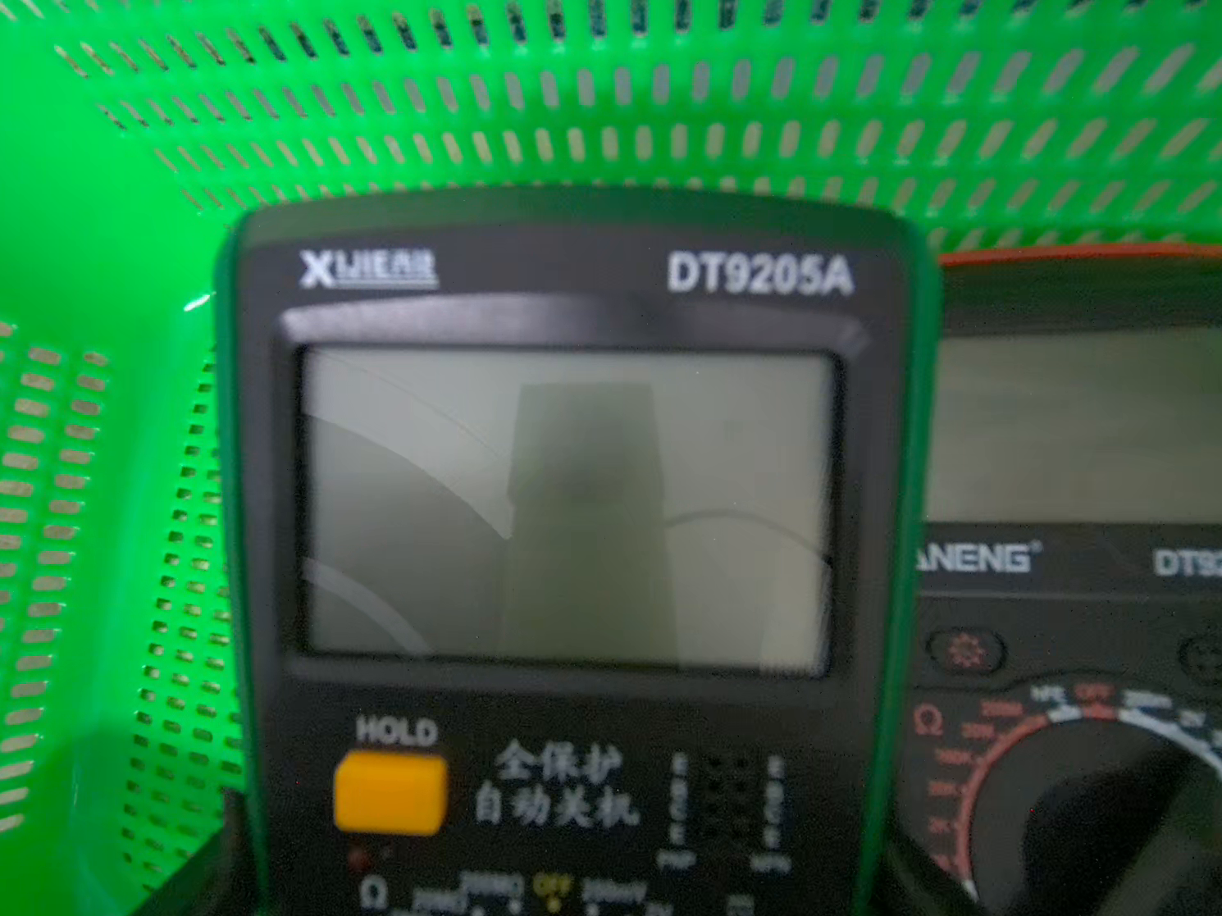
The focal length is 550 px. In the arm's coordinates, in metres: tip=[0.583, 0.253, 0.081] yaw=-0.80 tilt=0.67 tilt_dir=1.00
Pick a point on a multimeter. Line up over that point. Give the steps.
Multimeter: pixel (573, 418)
Spot straight below the gripper: (579, 775)
Error right in the image ~ 0.009 m
Error up in the image ~ 0.050 m
Image right, in the arm's axes = (cos(yaw), sin(yaw)) = (cos(-0.80), sin(-0.80)) = (0.697, -0.717)
Image up, in the arm's axes = (-sin(yaw), cos(yaw)) = (0.717, 0.697)
Move = error right * image right + error up * image up = 0.009 * (0.697, -0.717) + 0.050 * (0.717, 0.697) = (0.042, 0.028) m
New position = tip + move = (0.583, 0.253) + (0.042, 0.028) = (0.625, 0.281) m
Length of the move = sqrt(0.042**2 + 0.028**2) = 0.050 m
Lined up before moving (within 0.02 m)? 0.050 >= 0.02, so no
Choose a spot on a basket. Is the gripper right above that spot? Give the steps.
Basket: pixel (32, 158)
Spot straight below the gripper: (579, 775)
Error right in the image ~ -0.135 m
Error up in the image ~ 0.132 m
Image right, in the arm's axes = (cos(yaw), sin(yaw)) = (cos(-0.80), sin(-0.80)) = (0.697, -0.717)
Image up, in the arm's axes = (-sin(yaw), cos(yaw)) = (0.717, 0.697)
Move = error right * image right + error up * image up = -0.135 * (0.697, -0.717) + 0.132 * (0.717, 0.697) = (0.001, 0.189) m
New position = tip + move = (0.583, 0.253) + (0.001, 0.189) = (0.584, 0.442) m
Length of the move = sqrt(0.001**2 + 0.189**2) = 0.189 m
Lined up (within 0.02 m)? 0.189 >= 0.02, so no
